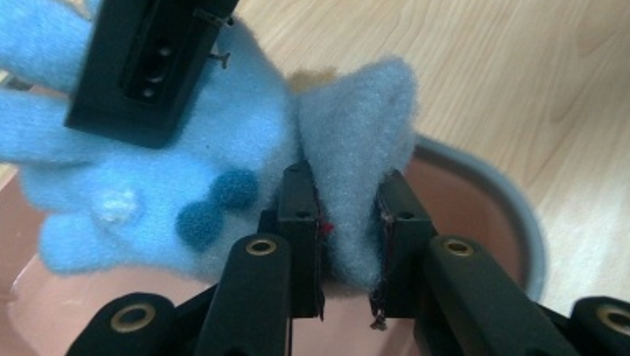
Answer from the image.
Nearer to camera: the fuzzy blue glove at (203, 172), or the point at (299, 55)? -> The fuzzy blue glove at (203, 172)
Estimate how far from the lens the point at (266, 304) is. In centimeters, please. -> Approximately 5.6 centimeters
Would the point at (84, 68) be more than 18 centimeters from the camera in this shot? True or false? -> False
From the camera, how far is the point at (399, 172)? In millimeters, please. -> Approximately 104 millimeters
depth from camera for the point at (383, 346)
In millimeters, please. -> Approximately 187 millimeters
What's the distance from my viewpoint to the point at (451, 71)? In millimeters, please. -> Approximately 260 millimeters
